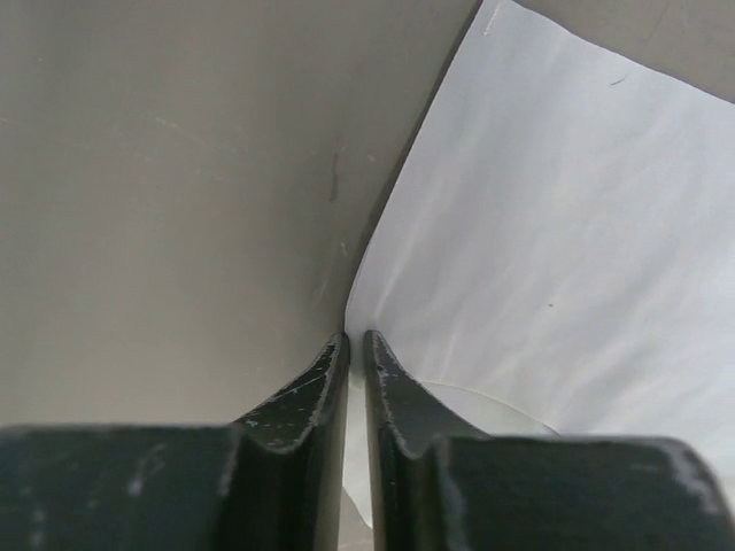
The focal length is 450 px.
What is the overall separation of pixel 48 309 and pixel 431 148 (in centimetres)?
13.5

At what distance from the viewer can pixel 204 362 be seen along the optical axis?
0.505 ft

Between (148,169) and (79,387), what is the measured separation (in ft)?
0.276

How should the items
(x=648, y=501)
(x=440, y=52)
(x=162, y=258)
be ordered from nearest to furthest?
(x=648, y=501), (x=440, y=52), (x=162, y=258)

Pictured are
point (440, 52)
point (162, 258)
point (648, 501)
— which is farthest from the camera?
point (162, 258)

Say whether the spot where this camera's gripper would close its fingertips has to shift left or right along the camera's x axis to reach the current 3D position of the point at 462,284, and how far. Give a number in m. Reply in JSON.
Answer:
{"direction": "right", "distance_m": 0.034}

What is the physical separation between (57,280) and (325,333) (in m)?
0.089

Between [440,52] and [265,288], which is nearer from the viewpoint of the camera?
[440,52]

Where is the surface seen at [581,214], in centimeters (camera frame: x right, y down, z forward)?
(6.5, -2.0, 13.6)

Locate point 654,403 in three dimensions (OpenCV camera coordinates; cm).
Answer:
(10.1, 4.4, 15.7)

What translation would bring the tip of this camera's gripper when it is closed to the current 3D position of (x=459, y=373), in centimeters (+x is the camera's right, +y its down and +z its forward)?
(3.5, 1.2, 0.5)

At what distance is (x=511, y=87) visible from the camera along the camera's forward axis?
12.4 centimetres

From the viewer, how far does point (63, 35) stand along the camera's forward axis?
12.1 cm

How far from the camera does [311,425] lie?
74 millimetres

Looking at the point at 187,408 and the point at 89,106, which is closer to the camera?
the point at 89,106

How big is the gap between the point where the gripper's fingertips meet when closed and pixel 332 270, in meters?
0.025

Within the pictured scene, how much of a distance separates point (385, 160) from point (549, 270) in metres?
0.062

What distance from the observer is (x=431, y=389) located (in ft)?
0.513

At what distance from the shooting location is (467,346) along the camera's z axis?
0.151 metres

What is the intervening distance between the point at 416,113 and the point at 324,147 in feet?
0.092

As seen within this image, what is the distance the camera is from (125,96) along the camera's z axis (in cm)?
12.7

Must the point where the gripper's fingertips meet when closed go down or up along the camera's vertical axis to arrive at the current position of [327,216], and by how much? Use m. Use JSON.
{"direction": "up", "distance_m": 0.039}

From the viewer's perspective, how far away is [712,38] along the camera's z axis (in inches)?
4.71

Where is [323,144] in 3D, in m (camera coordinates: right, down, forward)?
(-0.013, -0.039, 0.130)

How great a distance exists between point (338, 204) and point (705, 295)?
121mm

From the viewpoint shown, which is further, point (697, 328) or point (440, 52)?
point (697, 328)

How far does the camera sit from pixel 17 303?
0.485 feet
